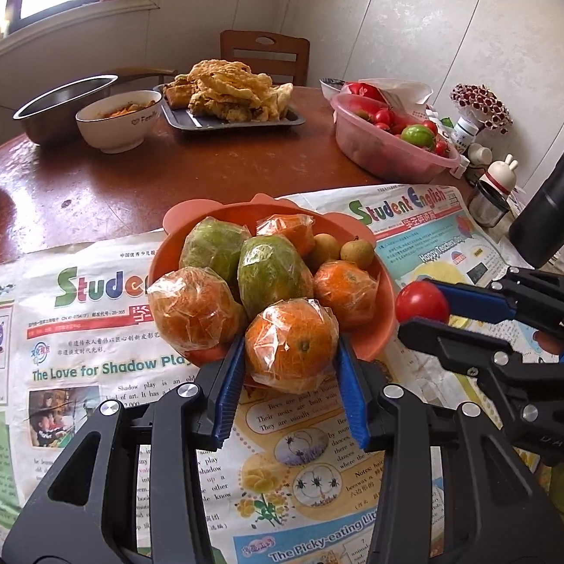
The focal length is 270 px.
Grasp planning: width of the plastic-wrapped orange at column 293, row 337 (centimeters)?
Approx. 3.7 cm.
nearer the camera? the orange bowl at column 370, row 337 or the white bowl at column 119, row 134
The orange bowl.
